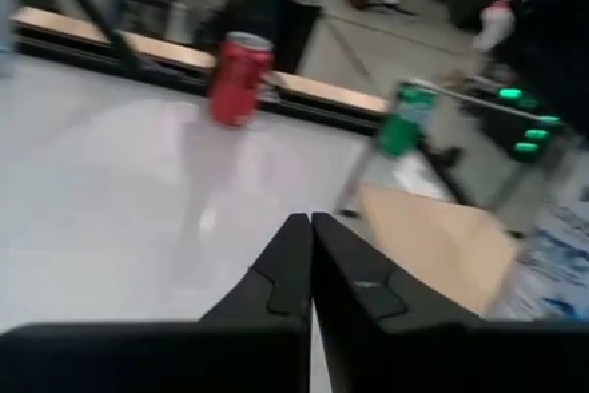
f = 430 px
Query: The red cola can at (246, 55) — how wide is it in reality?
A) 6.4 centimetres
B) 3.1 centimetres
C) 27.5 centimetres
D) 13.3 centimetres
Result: A
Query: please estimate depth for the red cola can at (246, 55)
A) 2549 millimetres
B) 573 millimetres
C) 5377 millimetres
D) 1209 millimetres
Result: B
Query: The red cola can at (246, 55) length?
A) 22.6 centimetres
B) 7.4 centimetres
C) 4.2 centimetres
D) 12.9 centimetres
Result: D
